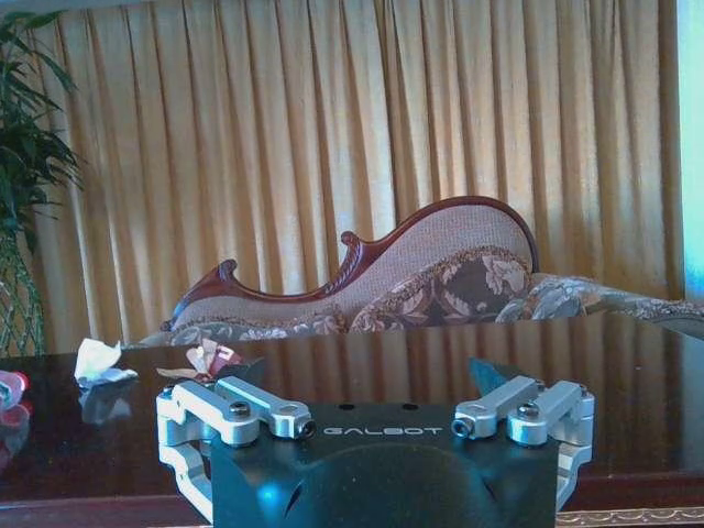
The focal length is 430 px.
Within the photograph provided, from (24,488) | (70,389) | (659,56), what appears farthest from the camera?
(659,56)

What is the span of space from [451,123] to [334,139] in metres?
0.658

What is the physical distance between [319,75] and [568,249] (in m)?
1.704

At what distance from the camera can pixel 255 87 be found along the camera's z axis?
241.2cm

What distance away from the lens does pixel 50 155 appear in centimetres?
201.8

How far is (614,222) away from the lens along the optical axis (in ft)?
7.844

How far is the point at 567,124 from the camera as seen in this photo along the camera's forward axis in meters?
2.370

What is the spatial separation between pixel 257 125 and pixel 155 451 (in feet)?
7.453

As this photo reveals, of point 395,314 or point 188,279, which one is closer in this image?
point 395,314

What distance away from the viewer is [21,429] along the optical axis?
0.475m

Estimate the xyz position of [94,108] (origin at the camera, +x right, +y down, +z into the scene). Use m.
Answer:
(-1.465, -0.914, 2.466)

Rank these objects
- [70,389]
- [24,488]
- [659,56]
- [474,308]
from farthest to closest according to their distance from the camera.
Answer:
[659,56] → [474,308] → [70,389] → [24,488]

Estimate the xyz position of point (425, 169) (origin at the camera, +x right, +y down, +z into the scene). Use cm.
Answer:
(43.6, -54.2, 241.9)

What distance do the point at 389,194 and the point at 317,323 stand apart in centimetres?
95.8

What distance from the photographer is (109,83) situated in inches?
96.50

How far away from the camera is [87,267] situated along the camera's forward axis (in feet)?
8.325

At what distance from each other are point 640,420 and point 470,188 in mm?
2176

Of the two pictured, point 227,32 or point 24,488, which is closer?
point 24,488

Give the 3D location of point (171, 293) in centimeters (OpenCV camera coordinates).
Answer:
(-105.1, 15.9, 255.8)

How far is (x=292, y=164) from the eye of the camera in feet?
7.983

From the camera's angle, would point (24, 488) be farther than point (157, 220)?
No

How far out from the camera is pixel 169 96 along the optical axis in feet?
8.010

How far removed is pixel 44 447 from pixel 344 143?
2.178 meters
